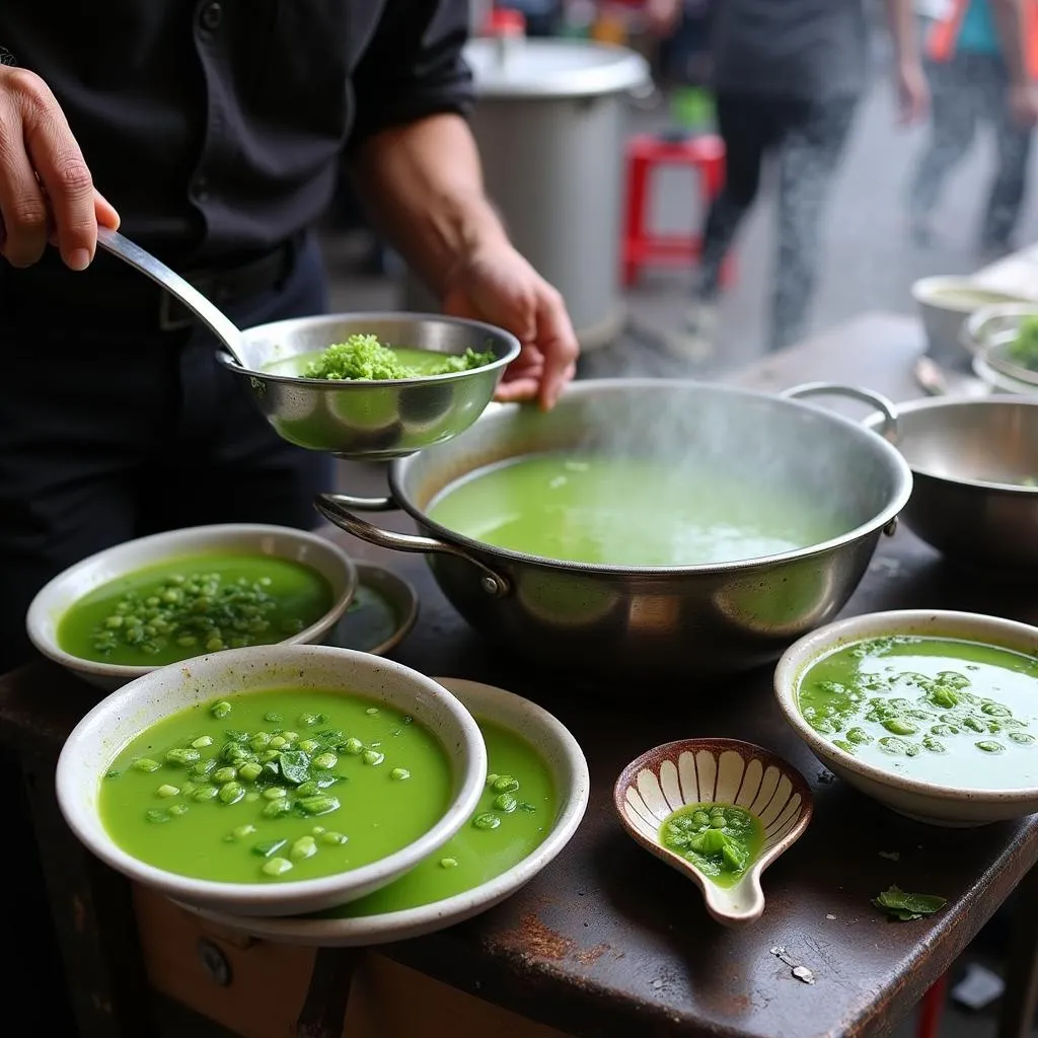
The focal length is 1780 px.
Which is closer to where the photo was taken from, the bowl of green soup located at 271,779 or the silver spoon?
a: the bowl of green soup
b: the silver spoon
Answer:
a
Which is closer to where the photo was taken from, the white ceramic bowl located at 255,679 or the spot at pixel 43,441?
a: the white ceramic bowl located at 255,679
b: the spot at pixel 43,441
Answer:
a
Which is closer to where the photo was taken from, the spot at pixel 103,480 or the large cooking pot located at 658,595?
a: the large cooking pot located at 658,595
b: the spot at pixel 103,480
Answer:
a
